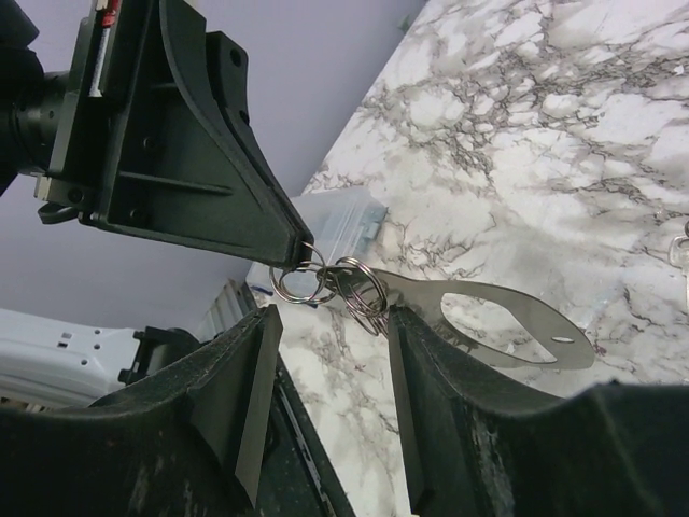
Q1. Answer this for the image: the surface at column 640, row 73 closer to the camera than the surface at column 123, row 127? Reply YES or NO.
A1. NO.

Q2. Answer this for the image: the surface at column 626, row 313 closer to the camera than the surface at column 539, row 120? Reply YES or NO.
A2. YES.

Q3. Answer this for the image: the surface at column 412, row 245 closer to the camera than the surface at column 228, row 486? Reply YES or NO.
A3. NO.

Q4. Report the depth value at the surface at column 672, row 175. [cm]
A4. Maybe 25.8 cm.

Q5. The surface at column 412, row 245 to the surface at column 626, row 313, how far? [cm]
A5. Roughly 20.8 cm in a straight line.

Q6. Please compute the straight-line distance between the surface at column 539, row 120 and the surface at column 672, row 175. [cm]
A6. My estimate is 13.2 cm.

